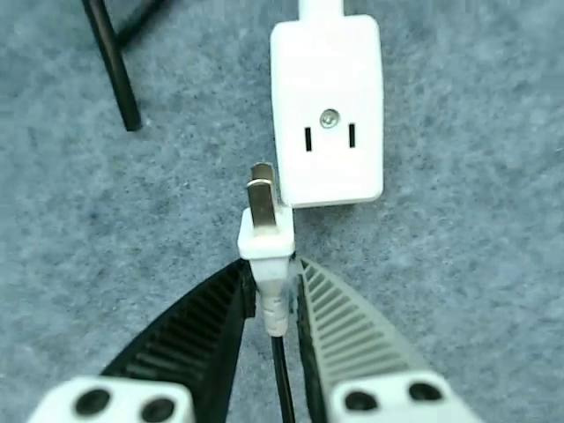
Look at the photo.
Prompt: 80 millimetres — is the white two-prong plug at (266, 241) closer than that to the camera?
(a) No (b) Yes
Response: (a)

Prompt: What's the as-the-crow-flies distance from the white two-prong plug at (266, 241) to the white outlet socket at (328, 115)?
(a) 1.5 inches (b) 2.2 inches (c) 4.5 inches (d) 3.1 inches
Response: (a)

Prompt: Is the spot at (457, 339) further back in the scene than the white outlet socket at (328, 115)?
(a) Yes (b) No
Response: (a)

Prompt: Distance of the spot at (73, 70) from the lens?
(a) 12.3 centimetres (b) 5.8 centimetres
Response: (a)

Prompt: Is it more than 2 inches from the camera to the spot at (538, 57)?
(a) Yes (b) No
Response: (a)

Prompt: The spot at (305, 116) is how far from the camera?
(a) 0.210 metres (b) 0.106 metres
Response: (b)

